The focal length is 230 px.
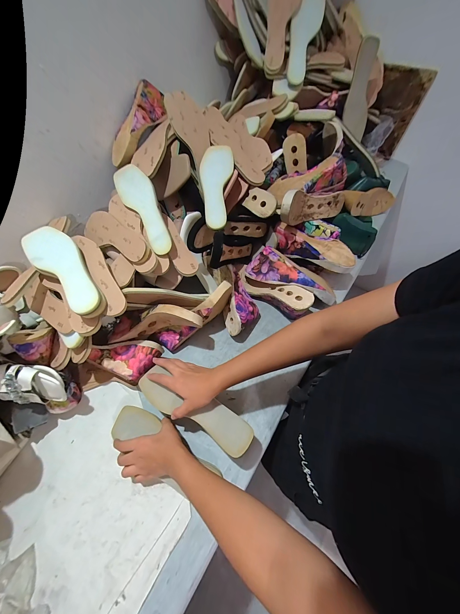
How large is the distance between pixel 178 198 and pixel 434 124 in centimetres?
102.2

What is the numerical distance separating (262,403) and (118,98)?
810mm

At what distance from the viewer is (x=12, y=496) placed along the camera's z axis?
17.71 inches

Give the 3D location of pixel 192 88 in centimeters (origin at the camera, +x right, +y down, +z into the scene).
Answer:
(-16.0, -92.9, 97.7)

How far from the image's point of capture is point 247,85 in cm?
79.0

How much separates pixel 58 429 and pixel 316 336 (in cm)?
57.1

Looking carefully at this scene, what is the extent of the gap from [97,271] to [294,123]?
0.694 metres

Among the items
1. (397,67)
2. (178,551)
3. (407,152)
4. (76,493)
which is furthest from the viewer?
(407,152)

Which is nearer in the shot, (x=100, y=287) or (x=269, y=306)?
(x=100, y=287)

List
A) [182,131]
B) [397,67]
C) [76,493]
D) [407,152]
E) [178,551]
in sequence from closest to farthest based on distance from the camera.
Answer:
[178,551] → [76,493] → [182,131] → [397,67] → [407,152]

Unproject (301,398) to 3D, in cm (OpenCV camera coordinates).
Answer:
(11.9, 15.2, 38.1)

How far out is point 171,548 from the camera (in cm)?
39.5

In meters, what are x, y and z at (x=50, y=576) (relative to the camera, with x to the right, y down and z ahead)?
(-0.303, 0.454, 0.387)

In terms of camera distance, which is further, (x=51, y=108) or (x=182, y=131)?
(x=182, y=131)

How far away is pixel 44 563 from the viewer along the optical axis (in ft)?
1.305

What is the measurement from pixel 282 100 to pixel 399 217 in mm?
807

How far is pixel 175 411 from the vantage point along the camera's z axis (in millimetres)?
430

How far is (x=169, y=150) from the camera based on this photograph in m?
0.598

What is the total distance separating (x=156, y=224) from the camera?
51.0 centimetres

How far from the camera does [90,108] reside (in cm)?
53.0

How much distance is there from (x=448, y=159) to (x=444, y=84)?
322 millimetres

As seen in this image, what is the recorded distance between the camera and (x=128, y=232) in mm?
510
